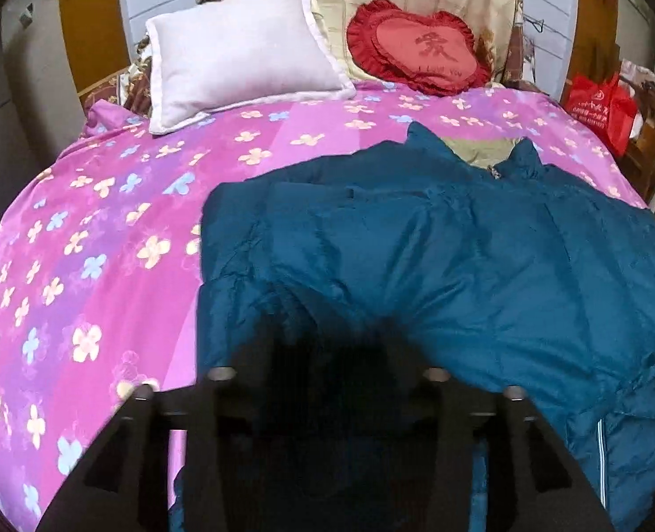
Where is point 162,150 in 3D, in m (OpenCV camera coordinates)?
(-0.264, -0.183, 0.352)

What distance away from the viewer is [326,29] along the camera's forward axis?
0.544 metres

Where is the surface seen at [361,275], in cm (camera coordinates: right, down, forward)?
(1.7, 0.5, 13.8)

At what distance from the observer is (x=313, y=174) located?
8.82 inches

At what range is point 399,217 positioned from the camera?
15.6cm

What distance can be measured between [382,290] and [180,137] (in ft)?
1.410

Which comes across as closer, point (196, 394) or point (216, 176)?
point (196, 394)

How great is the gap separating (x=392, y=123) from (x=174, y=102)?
0.404m

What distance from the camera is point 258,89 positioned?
44.1 centimetres

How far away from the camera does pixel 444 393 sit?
6.6 cm

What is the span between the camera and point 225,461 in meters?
0.048

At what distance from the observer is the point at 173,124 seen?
1.319 ft

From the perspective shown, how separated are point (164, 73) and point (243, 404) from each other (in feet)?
2.075

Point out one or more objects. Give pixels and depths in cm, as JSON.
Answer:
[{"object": "pink flowered bedspread", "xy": [108, 235], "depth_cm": 23.7}]

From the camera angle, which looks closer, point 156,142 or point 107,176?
point 107,176

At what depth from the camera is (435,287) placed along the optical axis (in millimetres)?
135

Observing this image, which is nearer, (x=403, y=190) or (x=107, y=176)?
(x=403, y=190)

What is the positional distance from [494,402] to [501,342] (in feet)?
0.215
